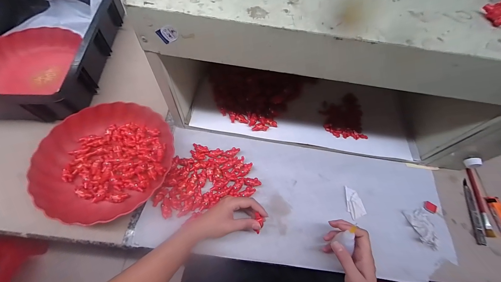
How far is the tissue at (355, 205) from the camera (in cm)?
43.5
